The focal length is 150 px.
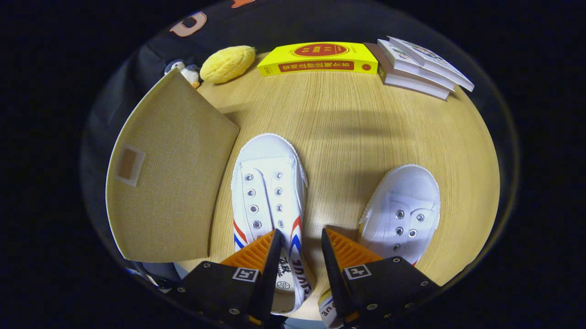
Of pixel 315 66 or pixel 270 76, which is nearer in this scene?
pixel 315 66

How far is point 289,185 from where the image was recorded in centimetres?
14.6

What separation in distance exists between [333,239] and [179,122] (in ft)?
0.703

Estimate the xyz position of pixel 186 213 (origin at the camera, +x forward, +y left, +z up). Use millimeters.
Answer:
(146, 143, -63)

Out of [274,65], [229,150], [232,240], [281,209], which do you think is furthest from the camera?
[274,65]

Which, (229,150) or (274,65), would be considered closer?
(229,150)

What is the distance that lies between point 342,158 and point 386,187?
75 millimetres

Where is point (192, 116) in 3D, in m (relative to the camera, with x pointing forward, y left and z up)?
(0.137, 0.128, 0.075)

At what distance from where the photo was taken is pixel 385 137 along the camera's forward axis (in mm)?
174

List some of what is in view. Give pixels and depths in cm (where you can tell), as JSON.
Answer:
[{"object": "yellow book", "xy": [320, 57]}, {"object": "wooden table", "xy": [357, 128], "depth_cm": 19.0}, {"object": "small penguin toy", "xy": [185, 71]}, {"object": "tan fabric storage box", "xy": [170, 183], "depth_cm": 12.3}]

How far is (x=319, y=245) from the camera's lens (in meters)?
0.150

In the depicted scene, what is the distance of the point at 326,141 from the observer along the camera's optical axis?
7.64 inches

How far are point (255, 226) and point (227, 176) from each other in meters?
0.112

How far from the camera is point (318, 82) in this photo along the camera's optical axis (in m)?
0.244

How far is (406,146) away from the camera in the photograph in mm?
162

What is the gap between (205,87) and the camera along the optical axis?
40.1cm

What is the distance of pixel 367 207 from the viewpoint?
12.7 cm

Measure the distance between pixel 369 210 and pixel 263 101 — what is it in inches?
10.75
